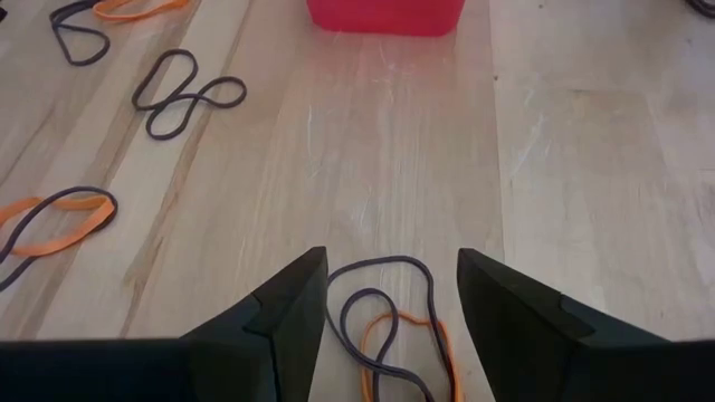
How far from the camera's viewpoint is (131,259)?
0.650 ft

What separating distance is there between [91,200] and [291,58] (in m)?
0.16

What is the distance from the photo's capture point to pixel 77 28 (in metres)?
0.29

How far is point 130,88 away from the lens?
0.847 ft

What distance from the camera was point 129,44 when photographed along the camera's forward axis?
0.919 ft

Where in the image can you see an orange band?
(417, 321)

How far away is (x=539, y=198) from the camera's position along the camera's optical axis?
0.664ft

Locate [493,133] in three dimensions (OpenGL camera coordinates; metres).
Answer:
(0.081, 0.043, -0.224)

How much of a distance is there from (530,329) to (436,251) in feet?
0.40

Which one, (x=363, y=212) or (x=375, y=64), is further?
(x=375, y=64)

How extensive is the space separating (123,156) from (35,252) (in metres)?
0.07

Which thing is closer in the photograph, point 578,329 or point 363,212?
point 578,329

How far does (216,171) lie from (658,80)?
291mm

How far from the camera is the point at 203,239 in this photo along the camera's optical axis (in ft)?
0.66

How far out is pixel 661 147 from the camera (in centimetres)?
21.3

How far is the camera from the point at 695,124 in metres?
0.22

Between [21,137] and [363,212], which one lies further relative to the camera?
[21,137]

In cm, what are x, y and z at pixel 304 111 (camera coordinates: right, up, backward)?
(-3.8, 6.1, -24.0)
